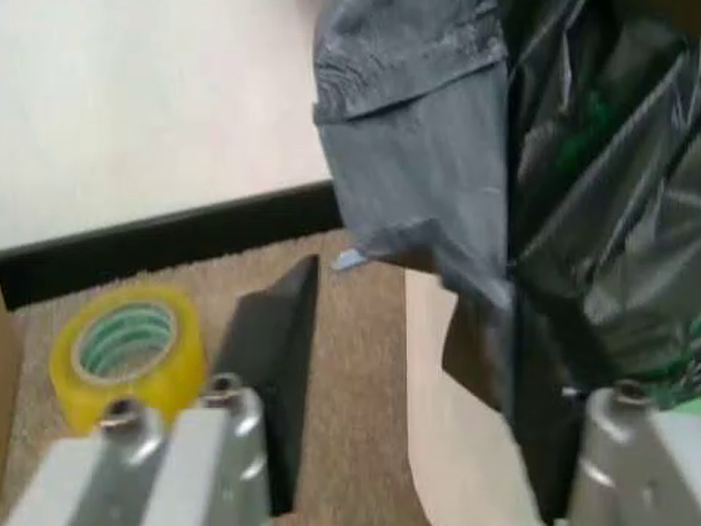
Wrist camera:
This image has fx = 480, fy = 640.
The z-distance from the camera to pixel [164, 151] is 501 millimetres.
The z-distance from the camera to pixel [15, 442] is 390 millimetres.
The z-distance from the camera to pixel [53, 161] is 469 millimetres.
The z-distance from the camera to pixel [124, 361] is 442 millimetres.
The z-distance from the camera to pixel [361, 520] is 342 millimetres.
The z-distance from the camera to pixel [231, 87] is 499 millimetres.
